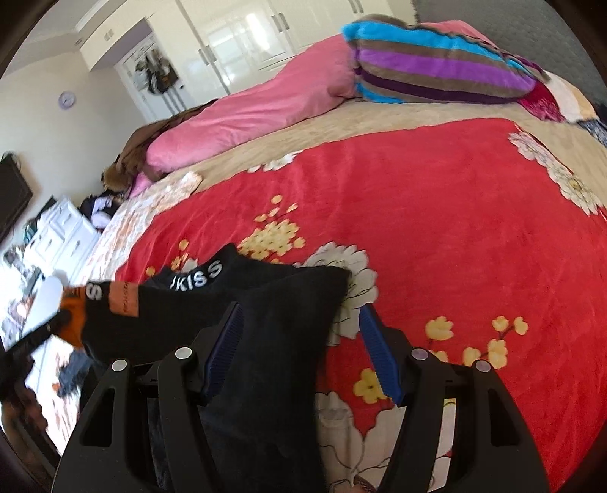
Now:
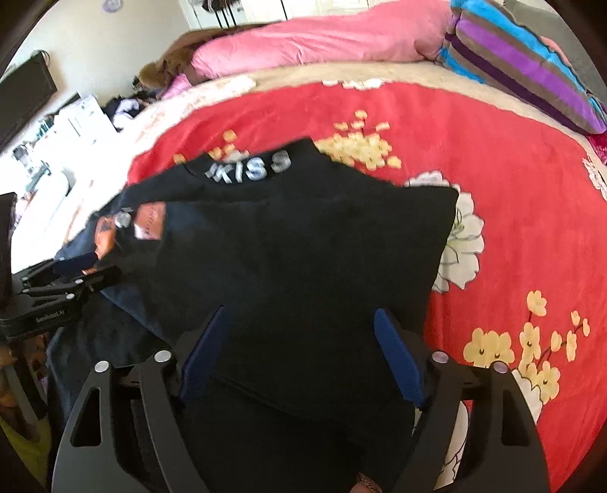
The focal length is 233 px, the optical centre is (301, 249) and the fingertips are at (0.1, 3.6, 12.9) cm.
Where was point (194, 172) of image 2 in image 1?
[162, 285]
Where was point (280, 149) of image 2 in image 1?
[216, 257]
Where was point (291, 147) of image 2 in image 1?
[222, 254]
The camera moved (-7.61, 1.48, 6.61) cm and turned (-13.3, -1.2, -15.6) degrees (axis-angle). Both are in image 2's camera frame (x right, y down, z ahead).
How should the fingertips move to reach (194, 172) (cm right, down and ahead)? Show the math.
Same point in image 1: (162, 285)
Lens distortion: too large to triangulate
Depth by eye ≈ 23.4 cm
Right of the camera ≈ -12.1 cm
Down from the camera ≈ -8.7 cm
Offset = (right, down, depth) − fingertips = (-12.1, -8.7, 23.4) − (0.1, 3.6, 12.9) = (-12.2, -12.3, 10.5) cm
Between the fingers? no
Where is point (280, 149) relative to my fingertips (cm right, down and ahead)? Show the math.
Same point in image 1: (216, 257)
Lens distortion: too large to triangulate
Depth by eye ≈ 20.6 cm
Right of the camera ≈ -1.9 cm
Down from the camera ≈ -9.4 cm
Offset = (right, down, depth) − fingertips = (-1.9, -9.4, 20.6) − (0.1, 3.6, 12.9) = (-2.0, -13.0, 7.7) cm
Between the fingers? no
